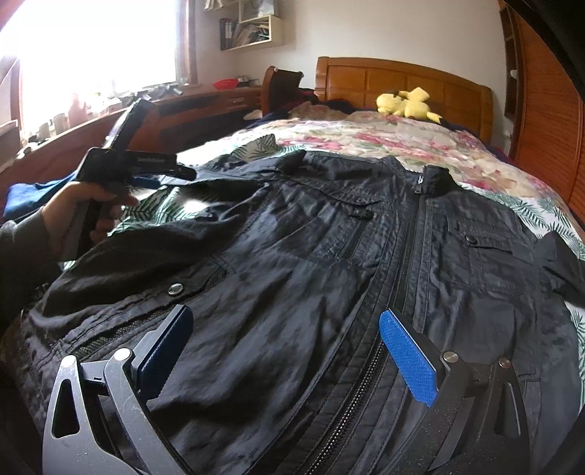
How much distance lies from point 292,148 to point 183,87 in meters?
1.37

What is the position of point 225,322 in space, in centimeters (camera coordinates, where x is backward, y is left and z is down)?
(-13.8, 4.0, 5.3)

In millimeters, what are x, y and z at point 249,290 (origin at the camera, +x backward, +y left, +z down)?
(-167, 28, 37)

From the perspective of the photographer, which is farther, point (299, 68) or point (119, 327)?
point (299, 68)

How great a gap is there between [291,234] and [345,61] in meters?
1.84

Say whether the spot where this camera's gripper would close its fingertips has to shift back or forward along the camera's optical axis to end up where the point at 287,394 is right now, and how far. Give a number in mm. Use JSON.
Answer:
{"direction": "back", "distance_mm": 27}

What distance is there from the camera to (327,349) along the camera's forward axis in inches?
5.01

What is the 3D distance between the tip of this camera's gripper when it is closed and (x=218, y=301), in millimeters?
55

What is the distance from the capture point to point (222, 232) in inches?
9.57

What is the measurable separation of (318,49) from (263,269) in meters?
2.05

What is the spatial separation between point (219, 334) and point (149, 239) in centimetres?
13.0

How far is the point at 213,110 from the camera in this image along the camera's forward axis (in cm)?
128.0

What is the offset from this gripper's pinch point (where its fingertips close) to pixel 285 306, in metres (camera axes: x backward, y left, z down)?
(-0.027, 0.002, 0.010)

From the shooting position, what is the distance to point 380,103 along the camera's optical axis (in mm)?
1227

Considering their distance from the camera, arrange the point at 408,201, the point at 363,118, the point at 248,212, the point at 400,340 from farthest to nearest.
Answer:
the point at 363,118
the point at 408,201
the point at 248,212
the point at 400,340

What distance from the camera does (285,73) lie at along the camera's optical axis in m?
1.08

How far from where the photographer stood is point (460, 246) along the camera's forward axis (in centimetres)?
21.7

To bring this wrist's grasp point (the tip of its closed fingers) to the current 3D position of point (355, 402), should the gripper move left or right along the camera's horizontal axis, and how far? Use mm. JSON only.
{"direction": "right", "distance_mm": 39}

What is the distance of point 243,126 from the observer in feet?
4.75

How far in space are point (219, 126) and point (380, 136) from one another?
1058 millimetres

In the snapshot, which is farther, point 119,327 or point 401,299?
point 401,299

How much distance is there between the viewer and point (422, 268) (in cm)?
19.8

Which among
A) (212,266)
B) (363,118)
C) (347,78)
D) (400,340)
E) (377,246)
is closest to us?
(400,340)

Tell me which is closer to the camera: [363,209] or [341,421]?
[341,421]

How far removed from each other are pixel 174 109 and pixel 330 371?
1410 mm

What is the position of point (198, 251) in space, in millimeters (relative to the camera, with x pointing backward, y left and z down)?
(-217, 89, 10)

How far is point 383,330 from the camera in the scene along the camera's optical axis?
107 mm
